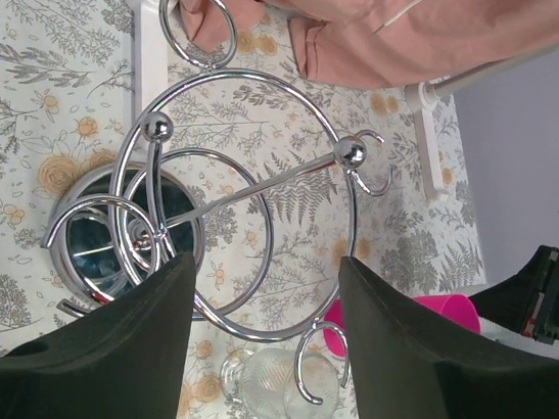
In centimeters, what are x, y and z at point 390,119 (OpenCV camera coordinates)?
(18.4, -14.9, 72.6)

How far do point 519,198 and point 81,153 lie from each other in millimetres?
785

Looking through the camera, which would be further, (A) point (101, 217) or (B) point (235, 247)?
(B) point (235, 247)

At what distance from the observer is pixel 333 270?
590mm

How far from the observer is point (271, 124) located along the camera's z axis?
0.56m

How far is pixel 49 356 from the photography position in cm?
6.6

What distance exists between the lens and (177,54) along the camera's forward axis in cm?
49.4

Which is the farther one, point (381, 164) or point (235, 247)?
point (381, 164)

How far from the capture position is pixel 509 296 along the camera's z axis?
496 mm

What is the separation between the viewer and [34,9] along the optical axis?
40.5cm

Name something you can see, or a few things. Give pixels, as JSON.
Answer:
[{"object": "shiny chrome wire rack", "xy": [248, 189]}]

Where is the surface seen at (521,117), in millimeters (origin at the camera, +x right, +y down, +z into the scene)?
(464, -177, 838)

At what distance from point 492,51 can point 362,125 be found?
0.20 meters

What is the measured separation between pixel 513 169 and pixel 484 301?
44.1 centimetres

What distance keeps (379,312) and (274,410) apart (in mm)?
324

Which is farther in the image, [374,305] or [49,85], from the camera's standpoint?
[49,85]

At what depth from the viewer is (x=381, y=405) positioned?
0.09 metres

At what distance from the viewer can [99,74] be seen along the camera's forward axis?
43.5cm
